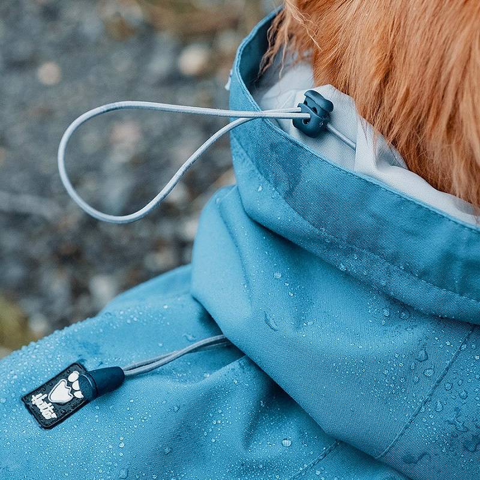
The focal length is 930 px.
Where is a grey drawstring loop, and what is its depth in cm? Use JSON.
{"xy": [297, 114], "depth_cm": 41.3}
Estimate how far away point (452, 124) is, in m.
0.385
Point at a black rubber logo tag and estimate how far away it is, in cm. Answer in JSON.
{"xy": [56, 397], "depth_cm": 41.8}
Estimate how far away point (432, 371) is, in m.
0.397
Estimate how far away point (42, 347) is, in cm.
44.1
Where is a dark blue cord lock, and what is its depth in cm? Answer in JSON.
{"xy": [315, 113], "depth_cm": 40.9}
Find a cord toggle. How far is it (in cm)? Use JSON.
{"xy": [100, 381], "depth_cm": 41.6}
